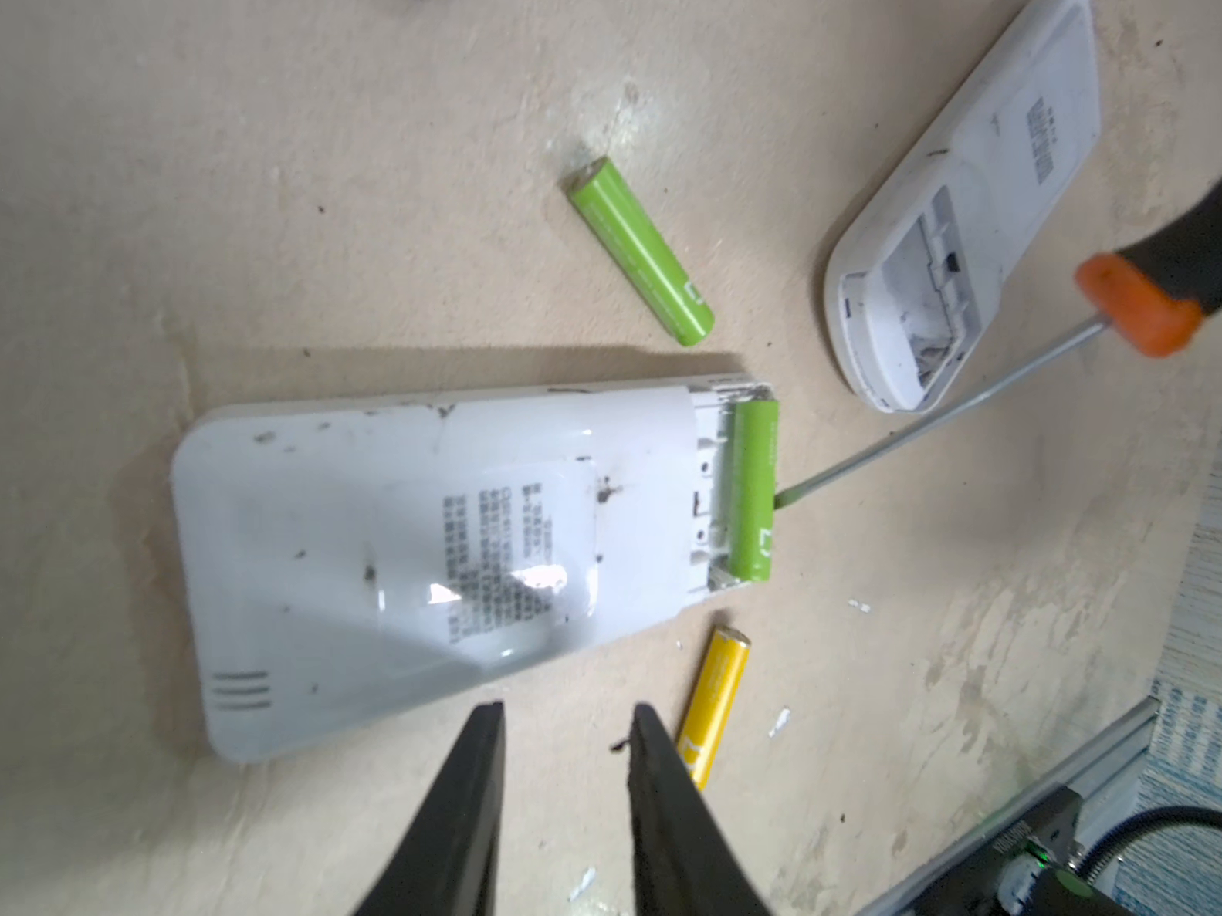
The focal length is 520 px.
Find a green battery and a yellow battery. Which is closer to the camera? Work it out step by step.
Green battery: at (600, 194), depth ≈ 10.1 cm
Yellow battery: at (709, 711), depth ≈ 14.6 cm
Comparison: 10.1 < 14.6
Closer to the camera: green battery
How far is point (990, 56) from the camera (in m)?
0.165
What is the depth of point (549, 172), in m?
0.105
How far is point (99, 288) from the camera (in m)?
0.075
